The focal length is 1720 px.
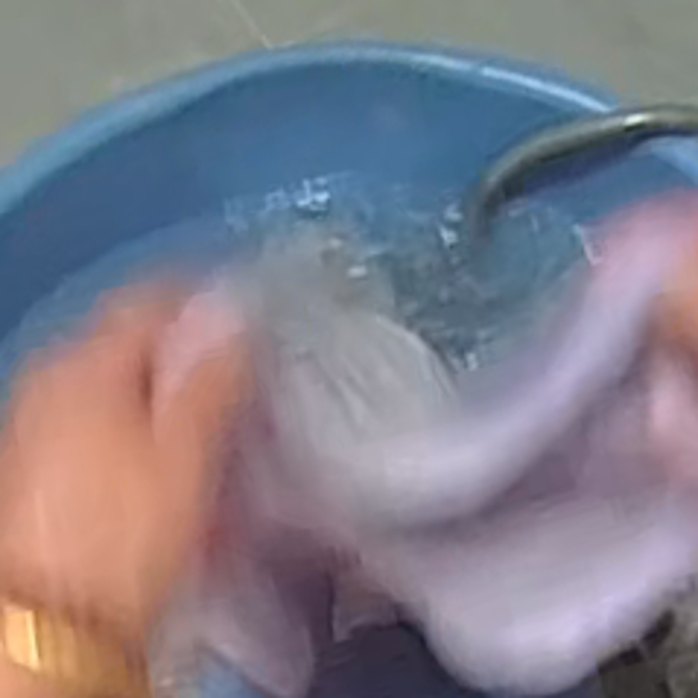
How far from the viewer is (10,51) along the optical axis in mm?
1090

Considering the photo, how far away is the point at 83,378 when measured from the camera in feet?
1.33

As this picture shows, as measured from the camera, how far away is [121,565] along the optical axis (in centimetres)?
36.8

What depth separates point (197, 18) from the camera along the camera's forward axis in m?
1.07

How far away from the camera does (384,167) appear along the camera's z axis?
91.6 cm

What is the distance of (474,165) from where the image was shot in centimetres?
89.9

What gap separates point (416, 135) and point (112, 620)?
580mm

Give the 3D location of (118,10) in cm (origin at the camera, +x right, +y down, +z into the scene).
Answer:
(-14.8, -21.6, 108.8)

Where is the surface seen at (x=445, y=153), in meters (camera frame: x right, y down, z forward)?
(0.051, -0.103, 0.905)

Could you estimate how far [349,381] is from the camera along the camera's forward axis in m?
0.85

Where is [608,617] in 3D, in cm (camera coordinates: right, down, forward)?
(7.3, 7.5, 49.0)

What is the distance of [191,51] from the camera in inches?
42.00

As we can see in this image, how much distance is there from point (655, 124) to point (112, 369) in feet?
1.63

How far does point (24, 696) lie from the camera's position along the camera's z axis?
347 mm

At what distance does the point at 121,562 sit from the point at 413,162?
0.57 metres
